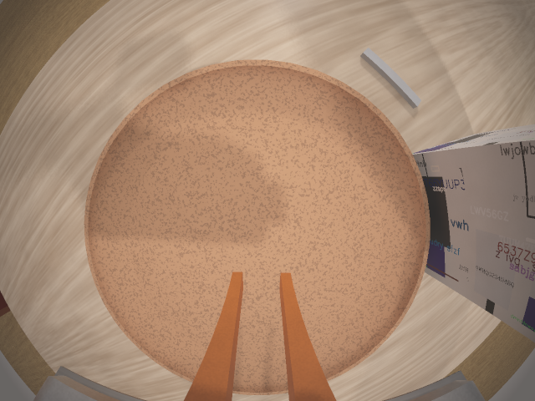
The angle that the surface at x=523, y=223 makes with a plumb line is 0°.
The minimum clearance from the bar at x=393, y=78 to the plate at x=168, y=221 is 1.8 inches.
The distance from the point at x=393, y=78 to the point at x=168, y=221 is 8.0 inches.
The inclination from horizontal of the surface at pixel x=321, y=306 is 0°.
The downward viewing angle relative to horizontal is 85°.
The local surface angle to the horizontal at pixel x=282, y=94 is 23°.
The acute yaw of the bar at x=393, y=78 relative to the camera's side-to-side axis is 41°.
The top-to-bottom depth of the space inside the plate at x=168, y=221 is 0.7 inches.
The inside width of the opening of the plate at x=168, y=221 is 9.8 inches.
